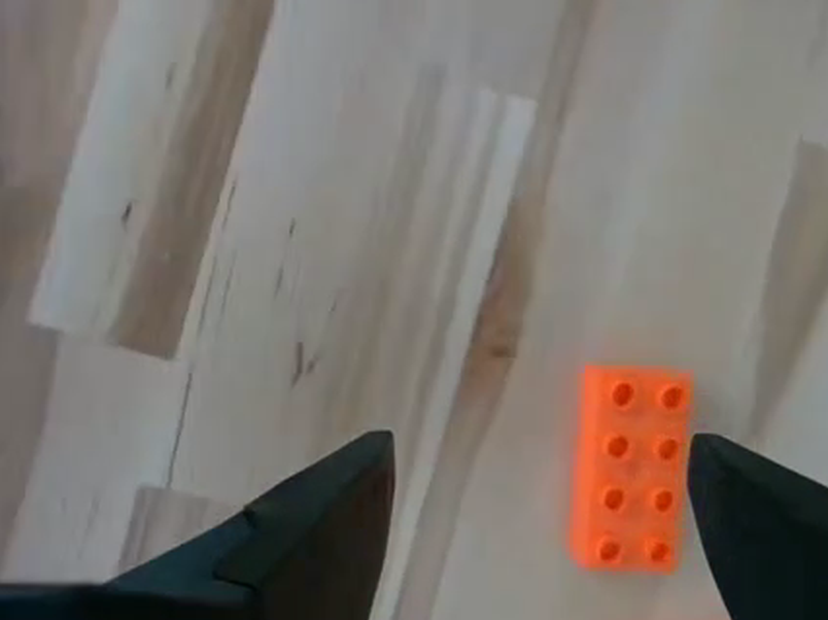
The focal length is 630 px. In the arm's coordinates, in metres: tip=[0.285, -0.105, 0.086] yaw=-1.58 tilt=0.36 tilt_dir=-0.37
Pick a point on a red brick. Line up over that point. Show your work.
Red brick: at (632, 469)
Spot straight below the gripper: (485, 408)
Offset right in the image ~ 0.043 m
Offset up in the image ~ -0.018 m
Image right, in the arm's axes = (cos(yaw), sin(yaw)) = (cos(-1.58), sin(-1.58)) = (-0.009, -1.000)
Image up, in the arm's axes = (-sin(yaw), cos(yaw)) = (1.000, -0.009)
Move = offset right * image right + offset up * image up = 0.043 * (-0.009, -1.000) + (-0.018) * (1.000, -0.009) = (-0.018, -0.043) m
New position = tip + move = (0.285, -0.105) + (-0.018, -0.043) = (0.267, -0.148) m
Length of the move = sqrt((-0.018)**2 + (-0.043)**2) = 0.047 m
Already lined up (within 0.02 m)? 0.047 >= 0.02, so no
